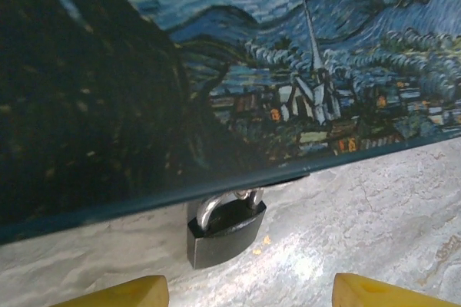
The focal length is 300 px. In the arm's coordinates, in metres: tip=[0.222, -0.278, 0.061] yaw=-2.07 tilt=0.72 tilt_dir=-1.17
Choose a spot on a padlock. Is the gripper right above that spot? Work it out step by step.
Padlock: at (227, 232)
Going straight down, the gripper lands at: (204, 268)
Gap right in the image ≈ 0.004 m
Gap up in the image ≈ 0.016 m
Image right, in the arm's axes = (cos(yaw), sin(yaw)) = (cos(-2.07), sin(-2.07)) = (-0.479, -0.878)
Image up, in the arm's axes = (-sin(yaw), cos(yaw)) = (0.878, -0.479)
Move = gap right × image right + gap up × image up = 0.004 × (-0.479, -0.878) + 0.016 × (0.878, -0.479) = (0.012, -0.011) m
New position = tip + move = (0.222, -0.278) + (0.012, -0.011) = (0.234, -0.289) m
Length of the move = √(0.012² + (-0.011)²) = 0.016 m
Lined up (within 0.02 m)? 0.016 < 0.02, so yes
